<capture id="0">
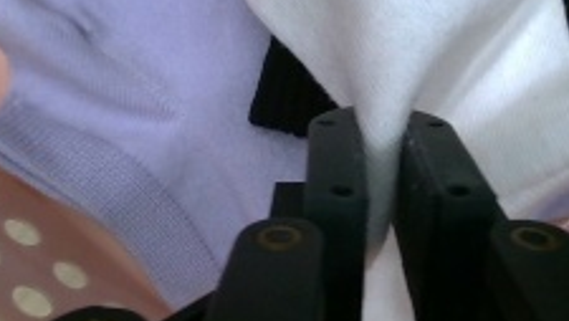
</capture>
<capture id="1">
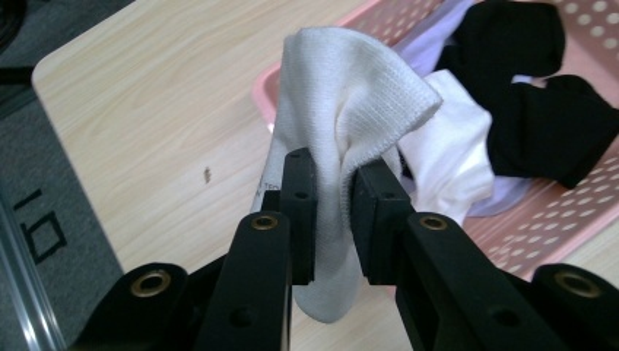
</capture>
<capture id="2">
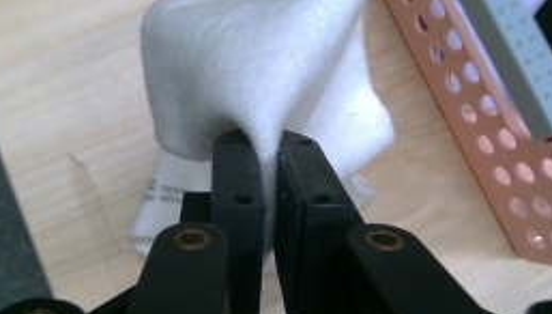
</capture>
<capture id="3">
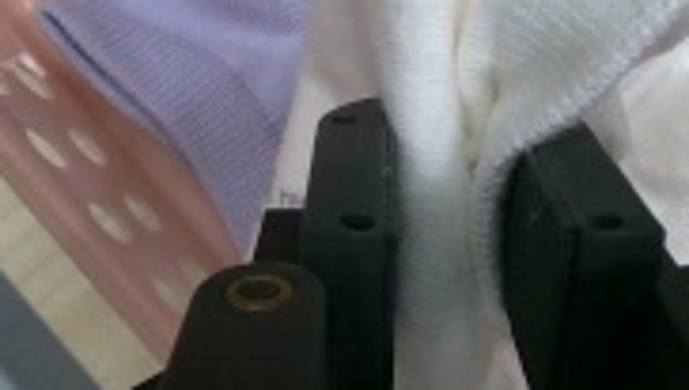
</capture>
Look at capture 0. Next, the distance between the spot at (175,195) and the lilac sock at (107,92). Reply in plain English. Looks like 31 millimeters.
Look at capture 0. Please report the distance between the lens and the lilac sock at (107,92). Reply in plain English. Roughly 143 millimeters.
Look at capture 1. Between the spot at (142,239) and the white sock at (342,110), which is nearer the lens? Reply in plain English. The white sock at (342,110) is nearer.
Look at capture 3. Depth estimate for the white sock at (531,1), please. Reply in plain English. Its depth is about 96 millimeters.
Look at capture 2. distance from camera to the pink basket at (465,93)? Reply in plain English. The pink basket at (465,93) sits about 208 millimeters away.
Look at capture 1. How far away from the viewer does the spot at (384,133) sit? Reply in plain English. Around 97 millimeters.
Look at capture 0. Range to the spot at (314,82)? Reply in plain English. 130 millimeters or so.
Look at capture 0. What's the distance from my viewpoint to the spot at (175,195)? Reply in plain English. Its depth is about 147 millimeters.
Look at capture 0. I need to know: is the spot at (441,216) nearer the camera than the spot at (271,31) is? Yes
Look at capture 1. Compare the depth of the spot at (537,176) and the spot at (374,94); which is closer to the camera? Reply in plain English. The spot at (374,94), it seems.
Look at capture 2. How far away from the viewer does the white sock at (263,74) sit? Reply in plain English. Close to 101 millimeters.
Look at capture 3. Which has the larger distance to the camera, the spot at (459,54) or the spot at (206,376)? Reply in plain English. That's the spot at (459,54).
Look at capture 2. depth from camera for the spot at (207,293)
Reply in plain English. I'd say 62 millimeters.
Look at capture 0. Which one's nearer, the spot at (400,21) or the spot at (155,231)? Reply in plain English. the spot at (400,21)
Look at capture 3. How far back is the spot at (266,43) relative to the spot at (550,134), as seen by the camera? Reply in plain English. 63 millimeters, approximately.
